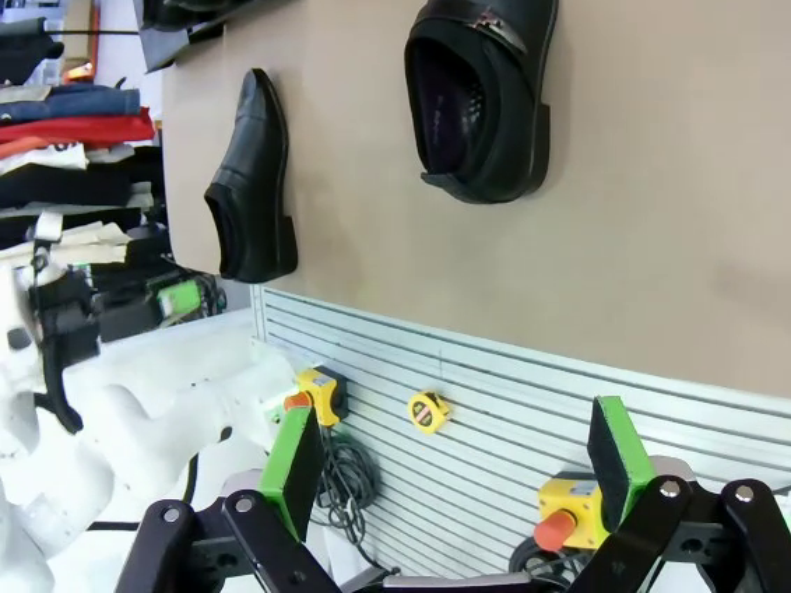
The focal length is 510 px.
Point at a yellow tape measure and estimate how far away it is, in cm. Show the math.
Location: (426, 407)
Edges: (411, 397), (444, 424)
Size in pixels = sqrt((444 - 411)**2 + (424 - 397)**2) = 43 px
Actual size ~ 6.2 cm
Depth = focal length * actual size / size in pixels = 510 * 6.2 / 43 = 73.5 cm
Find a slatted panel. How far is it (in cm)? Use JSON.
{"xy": [561, 389], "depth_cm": 57.7}
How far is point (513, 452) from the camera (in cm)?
64.0
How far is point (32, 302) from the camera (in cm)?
34.8
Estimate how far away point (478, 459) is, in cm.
68.4
